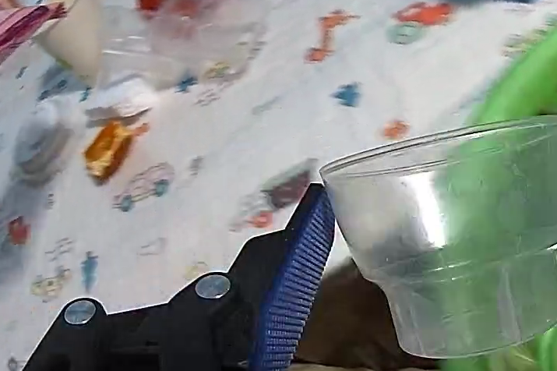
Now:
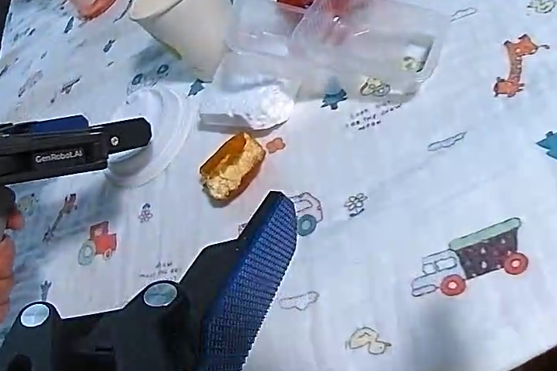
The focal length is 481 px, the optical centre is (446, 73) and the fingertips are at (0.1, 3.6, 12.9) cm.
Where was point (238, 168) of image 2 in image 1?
[112, 150]
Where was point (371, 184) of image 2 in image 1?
[208, 148]
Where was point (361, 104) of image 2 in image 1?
[206, 86]
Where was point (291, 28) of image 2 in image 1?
[149, 29]
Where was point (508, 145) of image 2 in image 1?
[313, 102]
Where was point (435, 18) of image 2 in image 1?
[267, 7]
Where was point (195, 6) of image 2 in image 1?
[72, 21]
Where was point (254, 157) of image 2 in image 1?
[123, 140]
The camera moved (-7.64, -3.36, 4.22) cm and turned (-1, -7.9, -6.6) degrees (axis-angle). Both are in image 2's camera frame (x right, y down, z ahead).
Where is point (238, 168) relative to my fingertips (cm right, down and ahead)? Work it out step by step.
Match in image 1: (112, 150)
Lens distortion: significant, but it mostly cancels in the depth
Without the rotation = (112, 150) rotated by (1, 7.9, 6.6) degrees = (197, 104)
Disparity in y = 104 - 168 = -64 px
Pixels from centre = 104 - 73 = 31 px
Depth = (focal length * move down - pixels from centre * move ahead) / disparity = (481 * (-3.36) - 31 * 4.22) / (-64) = (-1616.16 - 130.82) / (-64) = -1746.98 / (-64) = 27.3 cm
Right of the camera ≈ -12.8 cm
Down from the camera ≈ 5.8 cm
From the fingertips = (right, down, depth) - fingertips = (-12.8, 5.8, 27.3) - (0.1, 3.6, 12.9) = (-12.9, 2.2, 14.4) cm
Between the fingers? no
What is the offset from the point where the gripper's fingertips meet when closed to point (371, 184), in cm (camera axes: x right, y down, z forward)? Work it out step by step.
Match in image 1: (208, 148)
Lens distortion: too large to triangulate
Estimated depth ≈ 25.8 cm
Right of the camera ≈ -4.1 cm
Down from the camera ≈ 6.1 cm
From the fingertips = (right, down, depth) - fingertips = (-4.1, 6.1, 25.8) - (0.1, 3.6, 12.9) = (-4.2, 2.5, 12.9) cm
Between the fingers? no
